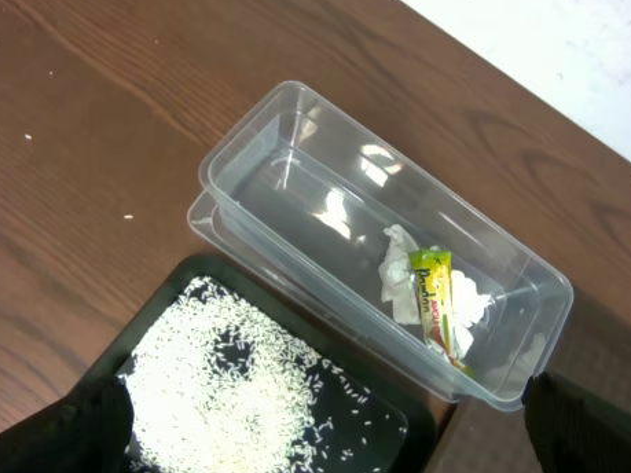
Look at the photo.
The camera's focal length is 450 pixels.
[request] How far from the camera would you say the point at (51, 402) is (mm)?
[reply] 372 mm
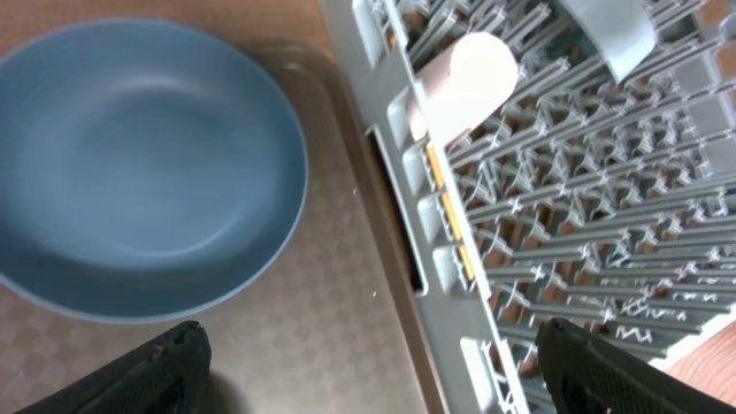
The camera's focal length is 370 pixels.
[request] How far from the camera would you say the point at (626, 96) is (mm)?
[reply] 458 mm
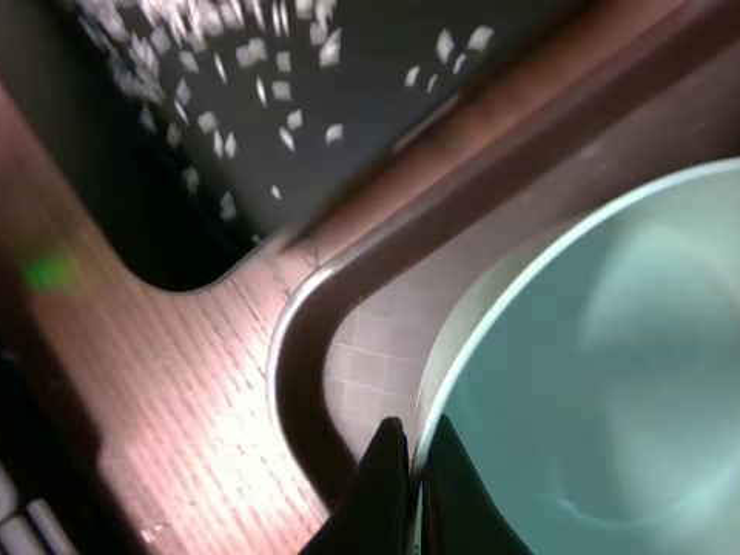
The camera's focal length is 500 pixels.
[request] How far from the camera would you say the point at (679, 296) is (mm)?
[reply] 125 mm
